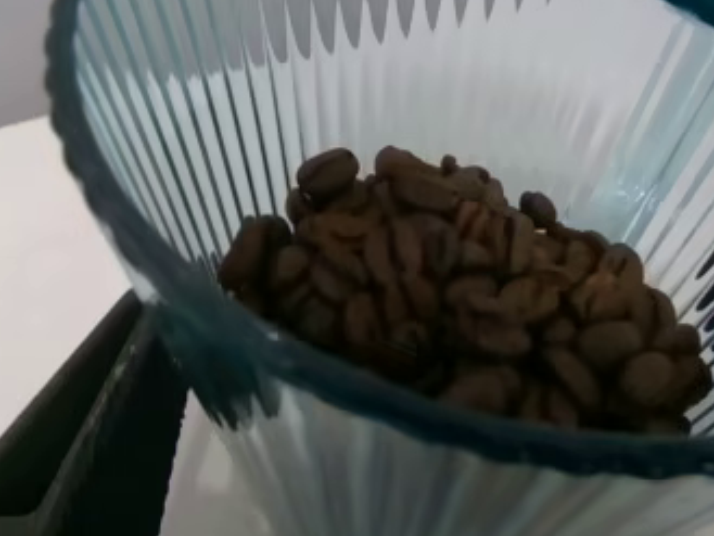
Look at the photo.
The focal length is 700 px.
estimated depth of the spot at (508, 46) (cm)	12.8
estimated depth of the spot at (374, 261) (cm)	10.3
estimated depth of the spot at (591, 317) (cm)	9.8
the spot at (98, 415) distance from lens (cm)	8.4
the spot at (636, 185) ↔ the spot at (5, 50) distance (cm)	20.0
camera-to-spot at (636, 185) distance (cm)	12.6
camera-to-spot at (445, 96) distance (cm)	13.4
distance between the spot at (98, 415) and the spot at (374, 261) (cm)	4.2
